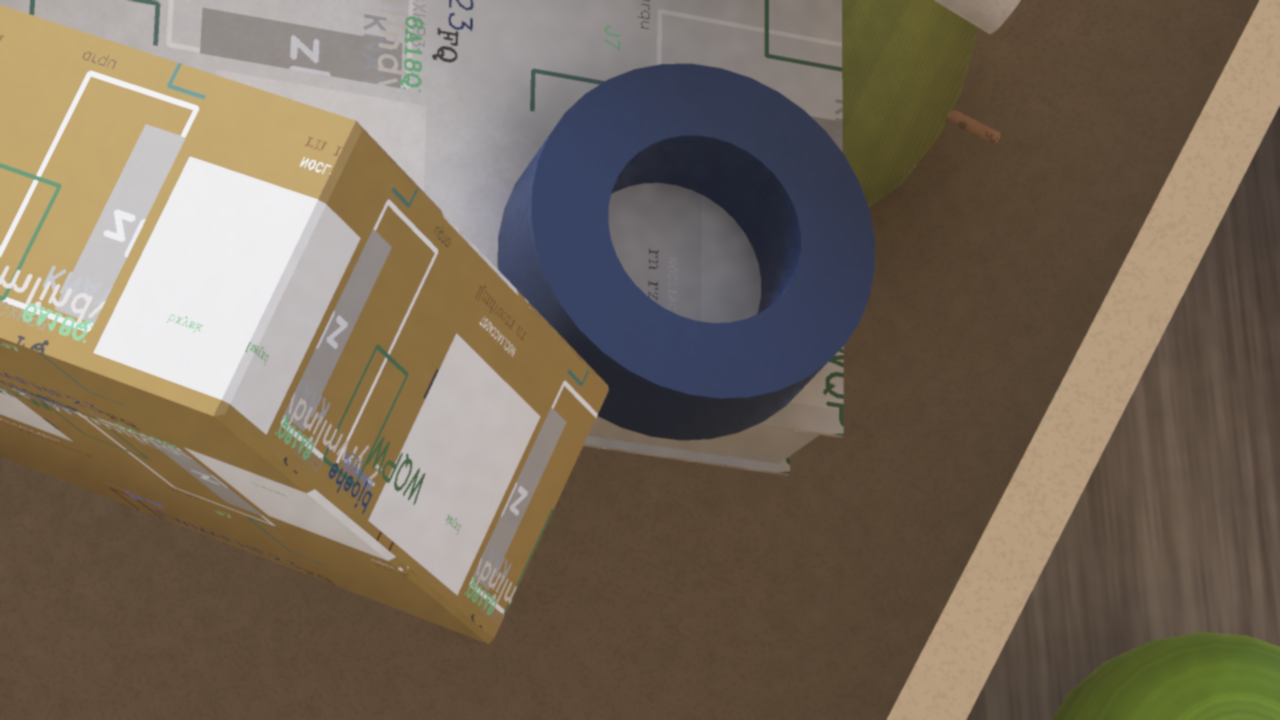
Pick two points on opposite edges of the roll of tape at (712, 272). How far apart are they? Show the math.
True span ≈ 5.8 cm
Endpoints: (589, 91), (795, 395)
Apparent span = sqrt((795 - 589)^2 + (395 - 91)^2) = 367 px
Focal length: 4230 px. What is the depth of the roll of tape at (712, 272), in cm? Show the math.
Depth = focal length * true span / apparent span = 4230 * 5.8 / 367 = 66.9 cm
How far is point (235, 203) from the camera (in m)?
0.488
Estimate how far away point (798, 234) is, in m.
0.670
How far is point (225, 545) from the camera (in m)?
0.766
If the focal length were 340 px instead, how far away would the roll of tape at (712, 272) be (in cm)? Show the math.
Depth = focal length * true span / apparent span = 340 * 5.8 / 367 = 5.4 cm
